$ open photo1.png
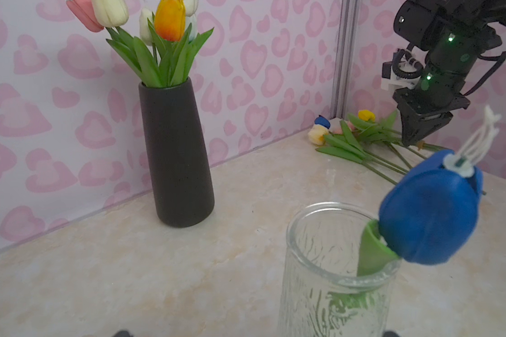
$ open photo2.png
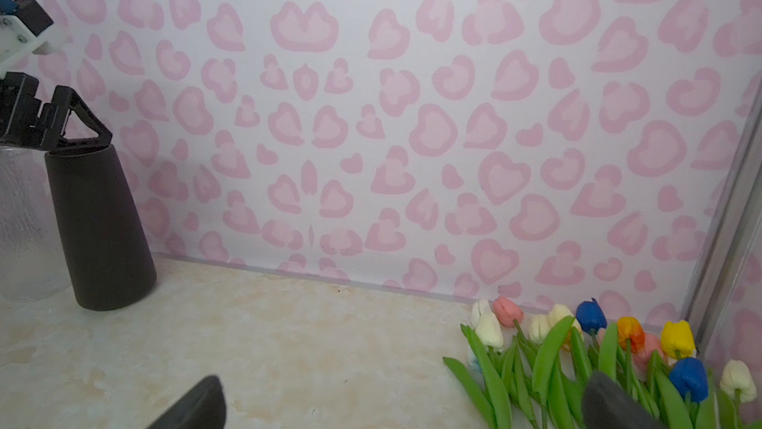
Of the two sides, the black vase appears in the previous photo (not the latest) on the left.
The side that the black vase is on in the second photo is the left.
